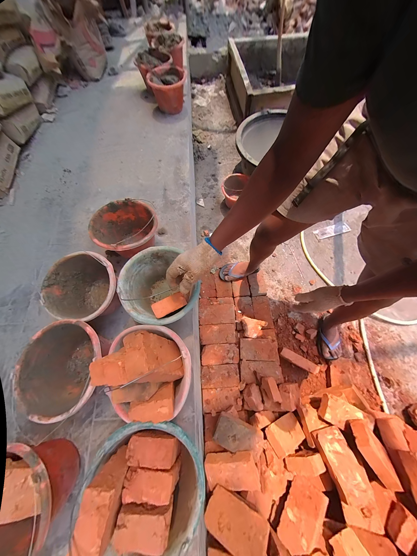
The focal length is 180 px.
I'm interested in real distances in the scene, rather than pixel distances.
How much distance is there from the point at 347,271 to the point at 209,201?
110.5 cm

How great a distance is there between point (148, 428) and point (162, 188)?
997mm

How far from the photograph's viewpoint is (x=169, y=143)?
3.479 feet

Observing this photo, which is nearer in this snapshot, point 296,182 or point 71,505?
point 296,182

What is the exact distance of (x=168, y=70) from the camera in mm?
1006

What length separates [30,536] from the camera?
427 mm

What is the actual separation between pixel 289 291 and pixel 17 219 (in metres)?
1.543

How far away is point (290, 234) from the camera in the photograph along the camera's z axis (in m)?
0.644

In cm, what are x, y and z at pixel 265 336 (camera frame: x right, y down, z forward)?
(32.8, 33.7, 102.0)

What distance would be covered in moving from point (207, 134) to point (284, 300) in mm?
1566

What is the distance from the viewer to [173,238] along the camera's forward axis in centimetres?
83.7

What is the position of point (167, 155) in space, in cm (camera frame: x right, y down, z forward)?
(-23.9, -70.7, 103.1)

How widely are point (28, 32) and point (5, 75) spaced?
0.243m

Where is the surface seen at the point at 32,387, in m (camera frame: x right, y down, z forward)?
(-0.493, 0.306, 0.497)

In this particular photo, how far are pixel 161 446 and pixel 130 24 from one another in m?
2.432

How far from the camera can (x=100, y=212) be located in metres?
0.720

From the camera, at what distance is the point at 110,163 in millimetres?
1017

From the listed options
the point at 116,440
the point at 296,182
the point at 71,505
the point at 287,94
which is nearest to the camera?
the point at 296,182

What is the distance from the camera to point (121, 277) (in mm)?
594

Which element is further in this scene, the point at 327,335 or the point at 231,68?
the point at 231,68

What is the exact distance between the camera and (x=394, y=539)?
0.560 metres

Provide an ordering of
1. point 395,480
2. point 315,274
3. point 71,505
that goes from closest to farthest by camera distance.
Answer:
point 71,505, point 395,480, point 315,274

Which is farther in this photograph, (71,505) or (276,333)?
(276,333)
